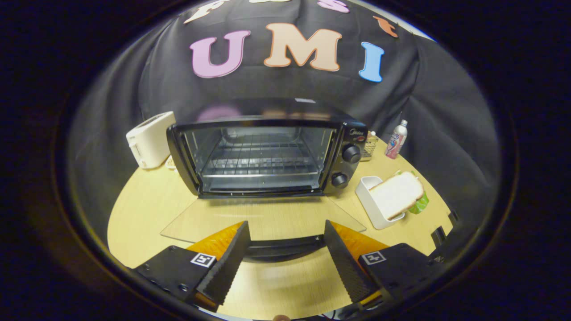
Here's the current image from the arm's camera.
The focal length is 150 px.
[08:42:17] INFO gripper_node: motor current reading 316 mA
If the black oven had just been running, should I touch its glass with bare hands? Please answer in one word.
No

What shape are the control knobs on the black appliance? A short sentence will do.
The control knobs are round.

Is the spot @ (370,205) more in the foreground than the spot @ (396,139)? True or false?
True

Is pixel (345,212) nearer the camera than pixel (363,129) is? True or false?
False

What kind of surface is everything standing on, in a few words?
A light wood-coloured tabletop

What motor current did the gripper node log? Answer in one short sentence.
The logged motor current was 316 mA.

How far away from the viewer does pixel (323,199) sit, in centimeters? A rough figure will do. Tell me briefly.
That's 31cm.

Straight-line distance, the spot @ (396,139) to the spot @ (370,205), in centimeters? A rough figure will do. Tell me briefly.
Roughly 41cm.

